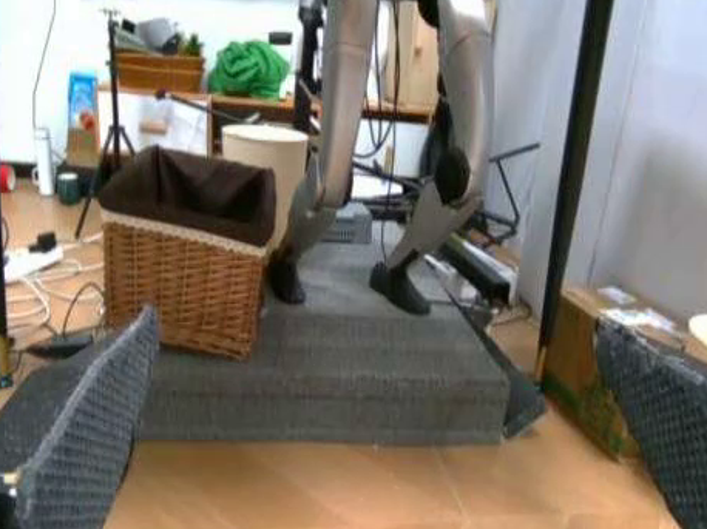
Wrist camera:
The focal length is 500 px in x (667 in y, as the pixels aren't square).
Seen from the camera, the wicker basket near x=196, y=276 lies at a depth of 37.6 in.
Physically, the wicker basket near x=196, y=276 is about 11.4 in in length.
